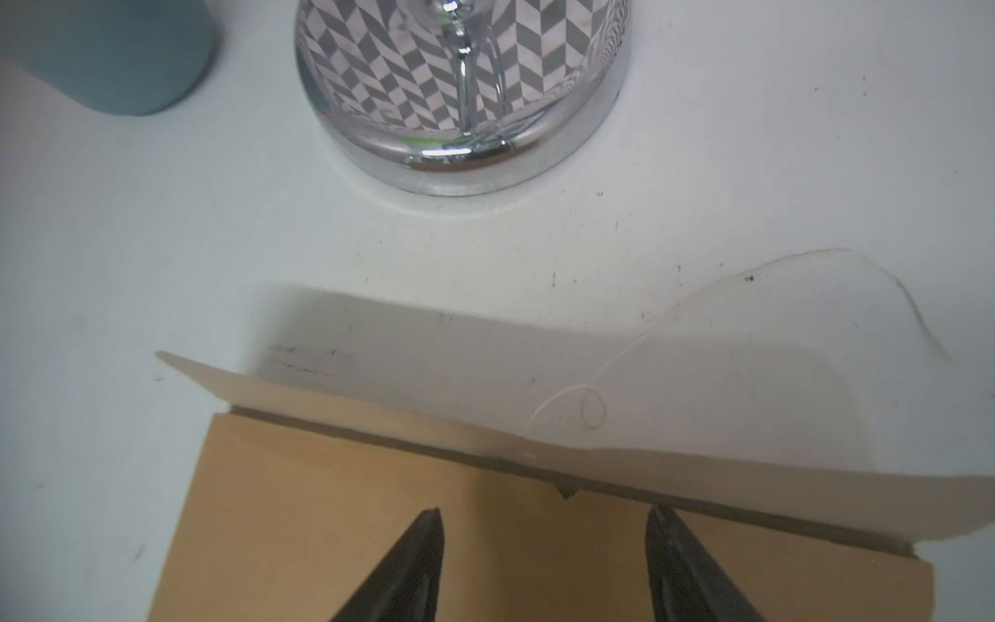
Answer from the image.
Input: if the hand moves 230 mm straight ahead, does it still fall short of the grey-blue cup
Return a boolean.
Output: false
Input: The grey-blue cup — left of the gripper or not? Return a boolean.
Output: true
